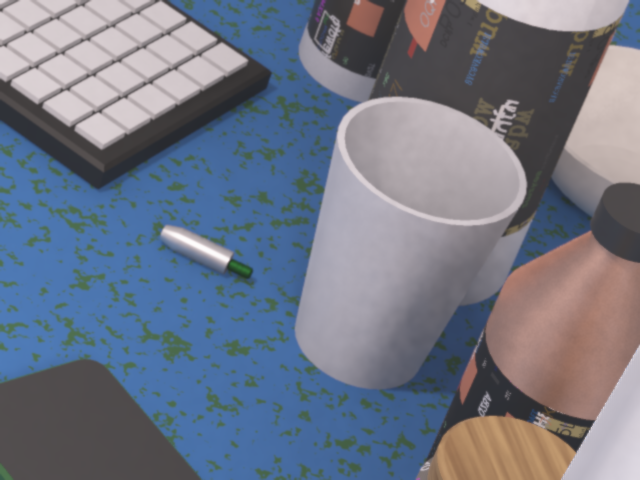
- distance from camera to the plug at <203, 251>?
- 118.7 cm
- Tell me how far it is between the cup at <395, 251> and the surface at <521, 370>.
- 11.1 cm
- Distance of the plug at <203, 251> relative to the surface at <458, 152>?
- 12.0 cm
